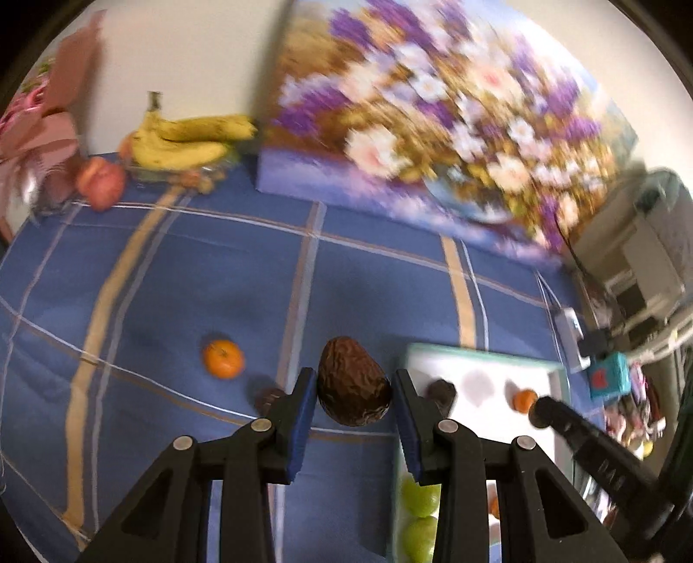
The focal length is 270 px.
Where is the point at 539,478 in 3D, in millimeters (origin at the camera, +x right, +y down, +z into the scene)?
(52, 49, 48)

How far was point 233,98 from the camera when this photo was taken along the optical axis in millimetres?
288

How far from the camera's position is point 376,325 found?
284 millimetres

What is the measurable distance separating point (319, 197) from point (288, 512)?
379 millimetres

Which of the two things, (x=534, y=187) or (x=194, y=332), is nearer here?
(x=194, y=332)

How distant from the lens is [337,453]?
0.694ft

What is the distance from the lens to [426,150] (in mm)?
301

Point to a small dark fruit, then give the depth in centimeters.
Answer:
(441,392), 23.8 centimeters

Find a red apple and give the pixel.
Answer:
(101, 184)

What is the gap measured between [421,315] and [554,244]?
0.35 meters

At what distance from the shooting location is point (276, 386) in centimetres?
22.7

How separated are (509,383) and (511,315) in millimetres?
114

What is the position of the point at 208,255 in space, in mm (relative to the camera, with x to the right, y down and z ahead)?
(-162, -55, 268)

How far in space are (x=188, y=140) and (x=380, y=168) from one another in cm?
28.2

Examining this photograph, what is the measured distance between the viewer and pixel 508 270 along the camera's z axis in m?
0.42

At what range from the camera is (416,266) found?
13.59 inches

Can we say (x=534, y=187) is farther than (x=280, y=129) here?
Yes

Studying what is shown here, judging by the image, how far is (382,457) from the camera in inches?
8.62

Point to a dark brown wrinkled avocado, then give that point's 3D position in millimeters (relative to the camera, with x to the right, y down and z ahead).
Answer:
(352, 383), at (1, 35, 113)

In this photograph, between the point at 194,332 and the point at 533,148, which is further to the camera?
the point at 533,148
